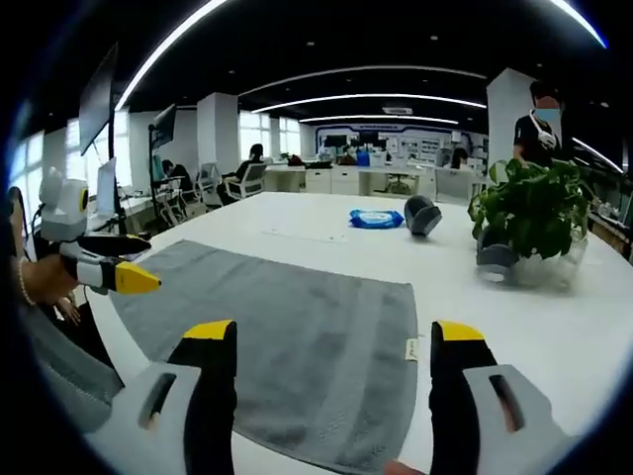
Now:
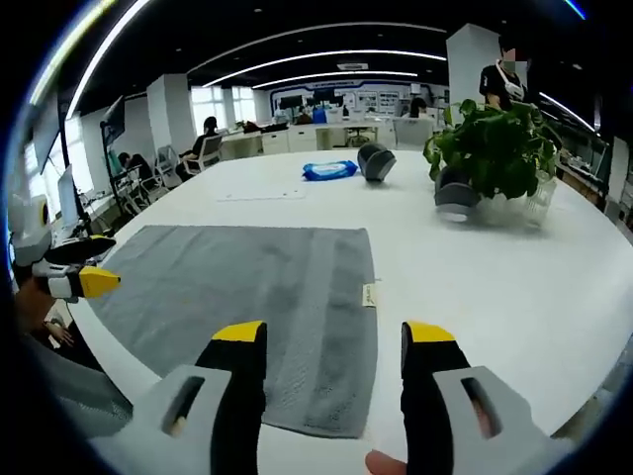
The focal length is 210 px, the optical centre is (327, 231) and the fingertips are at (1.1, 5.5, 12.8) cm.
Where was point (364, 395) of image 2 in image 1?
[398, 441]
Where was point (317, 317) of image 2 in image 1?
[360, 365]
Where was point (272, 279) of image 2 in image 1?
[318, 323]
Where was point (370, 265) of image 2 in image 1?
[414, 321]
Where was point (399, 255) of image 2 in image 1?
[440, 313]
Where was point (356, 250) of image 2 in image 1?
[402, 305]
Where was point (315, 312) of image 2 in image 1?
[358, 360]
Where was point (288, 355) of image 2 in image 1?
[328, 399]
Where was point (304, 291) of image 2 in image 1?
[349, 339]
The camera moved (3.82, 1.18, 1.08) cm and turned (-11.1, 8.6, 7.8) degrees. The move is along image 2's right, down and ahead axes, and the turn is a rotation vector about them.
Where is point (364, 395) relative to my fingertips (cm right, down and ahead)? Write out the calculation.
Match in image 1: (398, 441)
Lens distortion: too large to triangulate
Estimated depth ≈ 15.3 cm
Right of the camera ≈ 3.6 cm
Down from the camera ≈ 15.8 cm
Offset = (right, down, depth) - fingertips = (3.6, 15.8, 15.3) - (1.1, 5.5, 12.8) = (2.5, 10.3, 2.5) cm
Would closing now pinch that exact spot? no
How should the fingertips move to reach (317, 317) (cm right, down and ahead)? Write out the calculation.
Match in image 1: (360, 365)
Lens distortion: too large to triangulate
Estimated depth ≈ 24.0 cm
Right of the camera ≈ -1.1 cm
Down from the camera ≈ 10.5 cm
Offset = (right, down, depth) - fingertips = (-1.1, 10.5, 24.0) - (1.1, 5.5, 12.8) = (-2.2, 5.0, 11.2) cm
Would closing now pinch that exact spot? no
